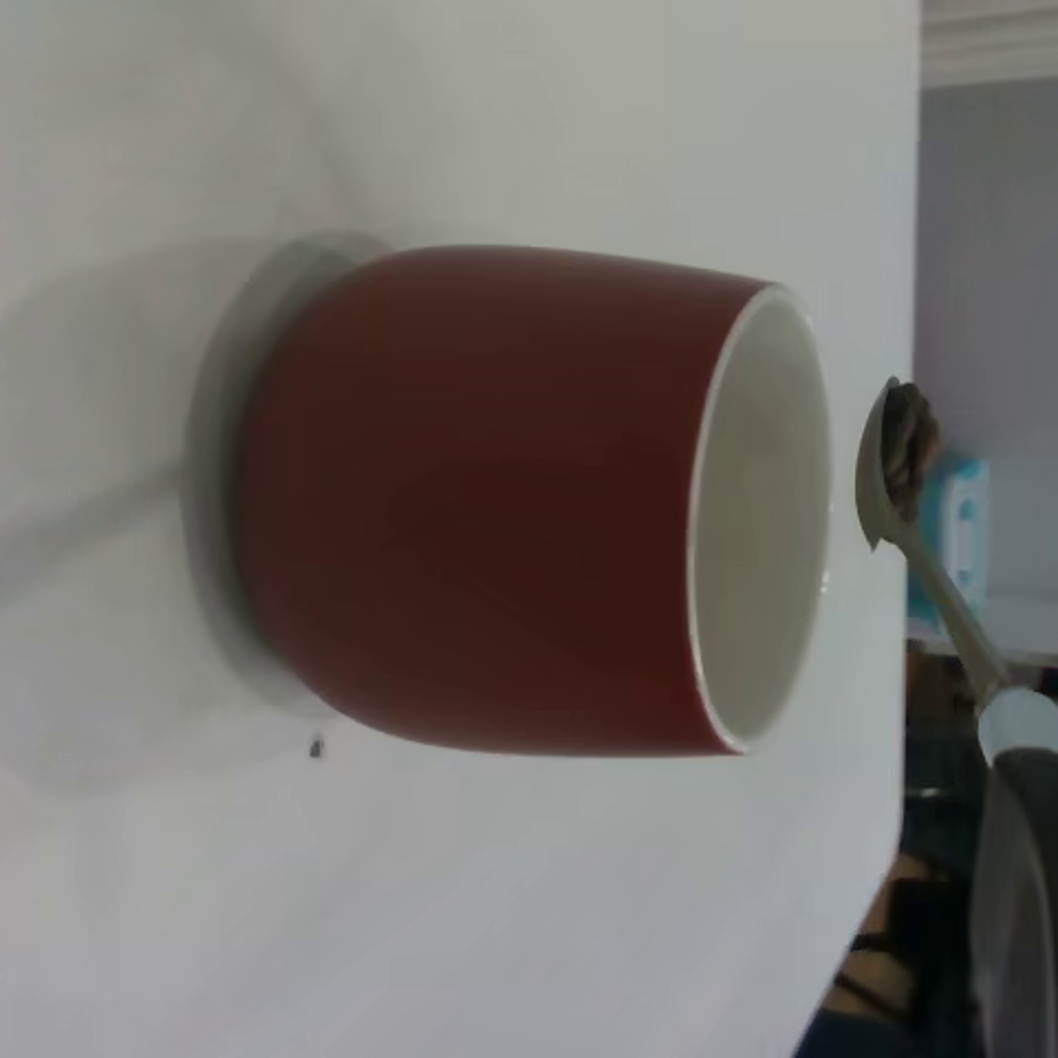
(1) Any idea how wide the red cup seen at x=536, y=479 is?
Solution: 11.2 centimeters
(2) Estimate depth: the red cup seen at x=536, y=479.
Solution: 20.4 centimeters
